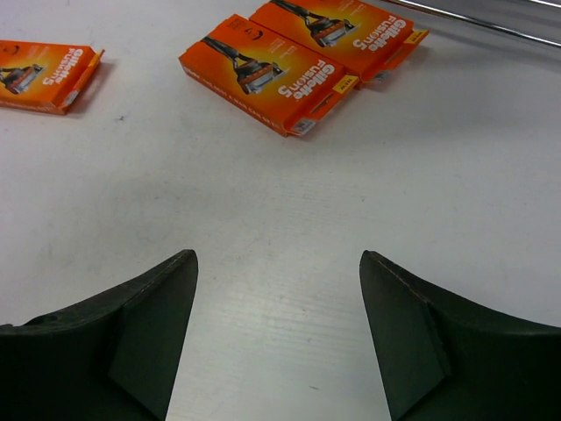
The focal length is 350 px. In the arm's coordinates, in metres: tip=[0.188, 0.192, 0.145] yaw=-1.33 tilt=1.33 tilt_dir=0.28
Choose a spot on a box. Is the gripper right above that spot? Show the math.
Box: pixel (281, 82)
Where the gripper would land: (307, 312)
Gap right in the picture ≈ -0.016 m
Gap up in the picture ≈ 0.238 m
Picture right, in the arm's axes = (cos(yaw), sin(yaw)) = (cos(-1.33), sin(-1.33)) = (0.238, -0.971)
Picture up, in the arm's axes = (-sin(yaw), cos(yaw)) = (0.971, 0.238)
Move = gap right × picture right + gap up × picture up = -0.016 × (0.238, -0.971) + 0.238 × (0.971, 0.238) = (0.227, 0.072) m
New position = tip + move = (0.188, 0.192) + (0.227, 0.072) = (0.415, 0.264) m
Distance to move = √(0.227² + 0.072²) = 0.238 m
Lined up (within 0.02 m)? 0.238 ≥ 0.02, so no
